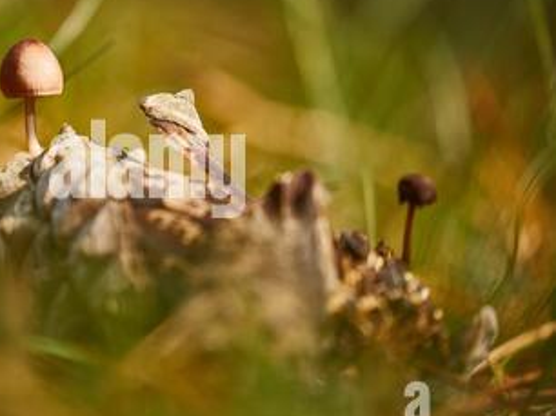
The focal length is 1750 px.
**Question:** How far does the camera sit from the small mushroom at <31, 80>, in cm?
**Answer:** Approx. 26.3 cm

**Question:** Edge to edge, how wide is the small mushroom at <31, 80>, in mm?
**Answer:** Approx. 9 mm

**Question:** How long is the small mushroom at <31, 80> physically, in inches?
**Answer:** Approx. 0.7 in

